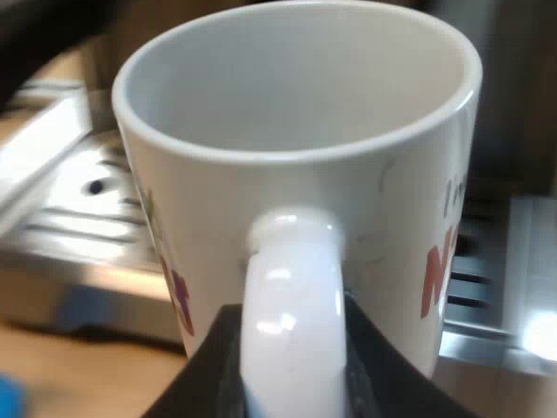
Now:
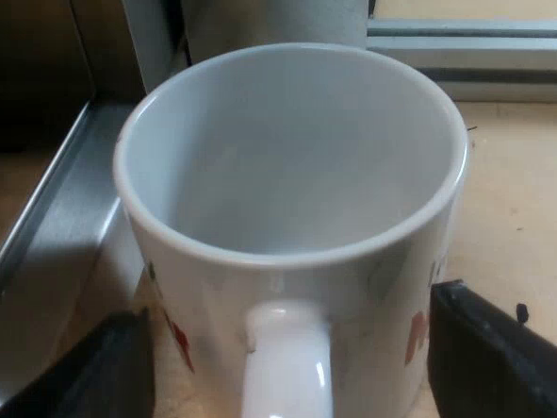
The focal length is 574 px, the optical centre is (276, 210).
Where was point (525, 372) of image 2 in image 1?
on the gripper
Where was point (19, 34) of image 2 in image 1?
[490, 155]
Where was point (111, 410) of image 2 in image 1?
on the gripper
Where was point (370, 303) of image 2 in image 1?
moved
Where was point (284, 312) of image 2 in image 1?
moved
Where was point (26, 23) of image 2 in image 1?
[499, 149]
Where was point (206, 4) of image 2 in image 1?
out of view
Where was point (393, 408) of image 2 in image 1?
out of view
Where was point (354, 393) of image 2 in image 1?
out of view
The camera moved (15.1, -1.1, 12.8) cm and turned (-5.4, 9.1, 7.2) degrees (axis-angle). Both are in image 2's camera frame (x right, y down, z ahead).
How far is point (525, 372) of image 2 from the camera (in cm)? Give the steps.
In image 1: it moves with the camera, so can't triangulate
Depth by eye ≈ 8.4 cm
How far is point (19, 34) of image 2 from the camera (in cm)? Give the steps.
In image 1: (490, 155)
Lens distortion: small
With the camera's turn undone = (490, 155) rotated by (5.4, -9.1, -7.2) degrees = (382, 83)
Shift in x = 382 − 19 = 363 px
Pixels from centre = 382 − 276 = 106 px
Depth = (focal length × move right − pixels from centre × move ahead) ÷ shift = (574 × 15.1 − 106 × 12.8) ÷ 363 = (8667.4 − 1356.8) ÷ 363 = 7310.6 ÷ 363 = 20.1 cm
